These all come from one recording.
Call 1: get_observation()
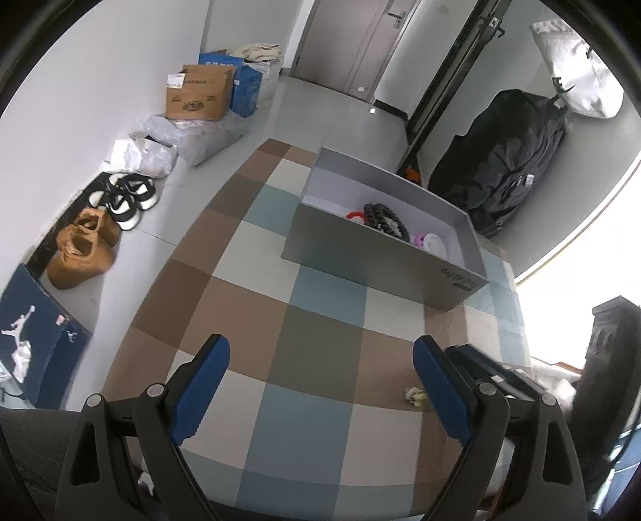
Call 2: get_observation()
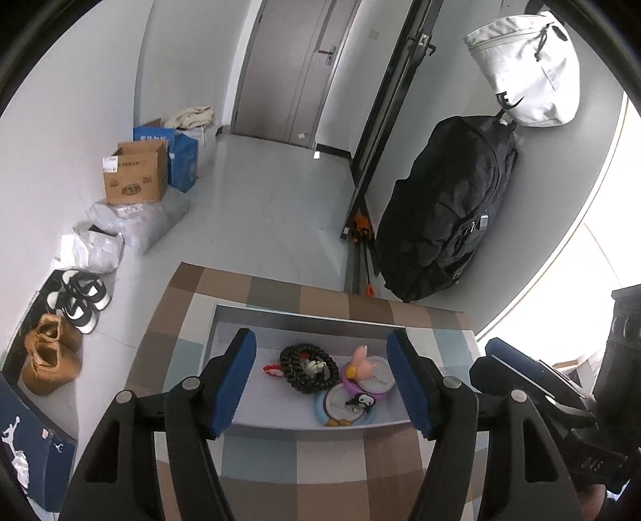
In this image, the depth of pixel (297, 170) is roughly 166.6 cm.
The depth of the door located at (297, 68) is 161.1 cm.
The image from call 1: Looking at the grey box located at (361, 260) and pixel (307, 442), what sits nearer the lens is pixel (307, 442).
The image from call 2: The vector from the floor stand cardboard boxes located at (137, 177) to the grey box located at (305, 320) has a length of 92.4 cm.
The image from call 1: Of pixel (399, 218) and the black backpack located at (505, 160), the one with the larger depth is the black backpack located at (505, 160).
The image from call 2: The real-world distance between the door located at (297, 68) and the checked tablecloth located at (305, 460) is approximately 244.0 cm.
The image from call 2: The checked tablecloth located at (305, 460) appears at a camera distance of 16.5 cm.
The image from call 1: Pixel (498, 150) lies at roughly 35.8 cm from the camera.
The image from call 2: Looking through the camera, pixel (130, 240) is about 72.2 cm away.
